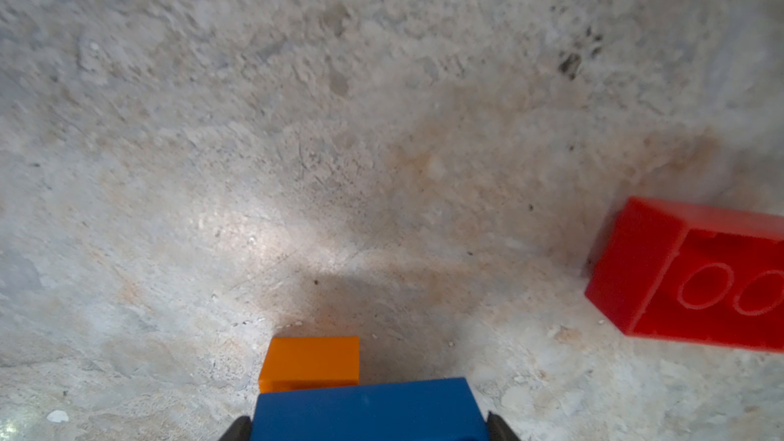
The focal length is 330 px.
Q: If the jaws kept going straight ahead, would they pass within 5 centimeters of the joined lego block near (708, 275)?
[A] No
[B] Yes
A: A
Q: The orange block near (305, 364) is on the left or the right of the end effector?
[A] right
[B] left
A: B
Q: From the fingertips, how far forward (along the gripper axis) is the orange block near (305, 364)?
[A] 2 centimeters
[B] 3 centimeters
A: A
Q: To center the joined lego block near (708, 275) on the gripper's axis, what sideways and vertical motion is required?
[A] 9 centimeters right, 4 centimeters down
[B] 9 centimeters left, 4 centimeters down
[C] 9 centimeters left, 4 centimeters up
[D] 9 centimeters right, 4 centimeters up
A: D
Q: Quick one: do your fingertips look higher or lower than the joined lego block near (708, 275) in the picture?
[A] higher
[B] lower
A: B
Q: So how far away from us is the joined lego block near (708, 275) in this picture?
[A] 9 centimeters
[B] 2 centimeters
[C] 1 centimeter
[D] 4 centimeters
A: A
